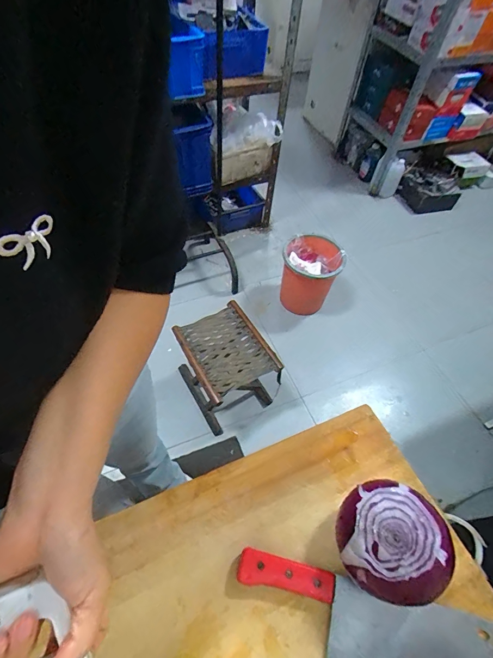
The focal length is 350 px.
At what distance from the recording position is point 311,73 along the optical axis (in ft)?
7.235

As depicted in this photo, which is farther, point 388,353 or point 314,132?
point 314,132

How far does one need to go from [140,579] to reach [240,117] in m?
1.653

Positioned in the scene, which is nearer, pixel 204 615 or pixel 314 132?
pixel 204 615

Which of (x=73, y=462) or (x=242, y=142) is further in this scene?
(x=242, y=142)

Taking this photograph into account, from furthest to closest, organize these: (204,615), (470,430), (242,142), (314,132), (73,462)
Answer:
(314,132) > (242,142) > (470,430) > (204,615) > (73,462)

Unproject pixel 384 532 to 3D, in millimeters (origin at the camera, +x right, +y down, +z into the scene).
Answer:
(136, 201, 341)

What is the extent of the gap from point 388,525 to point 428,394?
1236 millimetres

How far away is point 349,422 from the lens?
47.8cm

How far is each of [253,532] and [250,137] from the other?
144.9 centimetres

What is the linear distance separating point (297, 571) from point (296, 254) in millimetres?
1220

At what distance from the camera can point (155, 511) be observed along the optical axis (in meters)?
0.403

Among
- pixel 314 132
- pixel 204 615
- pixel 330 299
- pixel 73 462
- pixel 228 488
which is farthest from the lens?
pixel 314 132

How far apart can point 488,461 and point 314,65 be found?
2390 millimetres

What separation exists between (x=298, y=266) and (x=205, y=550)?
1.172 m

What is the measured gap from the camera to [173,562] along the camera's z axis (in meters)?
0.377

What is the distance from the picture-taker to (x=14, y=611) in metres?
0.214

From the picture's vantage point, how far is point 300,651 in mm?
339

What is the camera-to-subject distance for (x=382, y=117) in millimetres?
1813

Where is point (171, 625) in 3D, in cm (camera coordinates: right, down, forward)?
(-7.5, 29.5, 34.5)

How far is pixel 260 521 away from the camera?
405mm

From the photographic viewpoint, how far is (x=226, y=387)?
40.20 inches

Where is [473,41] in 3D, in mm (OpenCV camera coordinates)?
(903, -1142, 1377)
